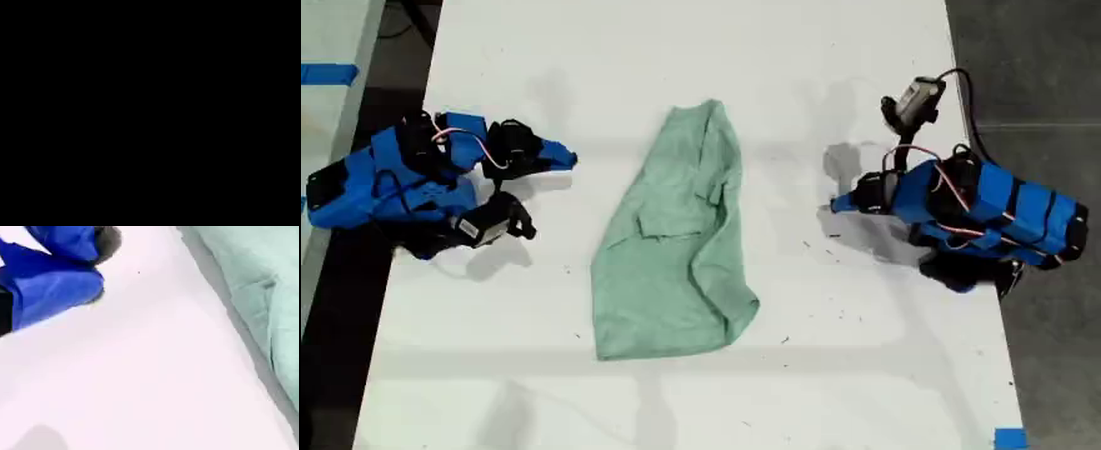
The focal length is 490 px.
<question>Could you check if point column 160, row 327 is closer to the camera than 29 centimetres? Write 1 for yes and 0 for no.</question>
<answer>1</answer>
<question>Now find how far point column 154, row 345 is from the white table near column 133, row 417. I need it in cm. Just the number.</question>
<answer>3</answer>
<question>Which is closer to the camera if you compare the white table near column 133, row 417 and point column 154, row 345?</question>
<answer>white table near column 133, row 417</answer>
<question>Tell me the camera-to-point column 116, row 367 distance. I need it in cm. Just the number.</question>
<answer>17</answer>
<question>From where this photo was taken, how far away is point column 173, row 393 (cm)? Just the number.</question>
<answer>16</answer>
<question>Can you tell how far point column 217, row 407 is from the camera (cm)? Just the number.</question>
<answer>16</answer>
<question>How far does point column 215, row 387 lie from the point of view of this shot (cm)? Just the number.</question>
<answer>17</answer>
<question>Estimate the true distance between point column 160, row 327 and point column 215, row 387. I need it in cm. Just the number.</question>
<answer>4</answer>
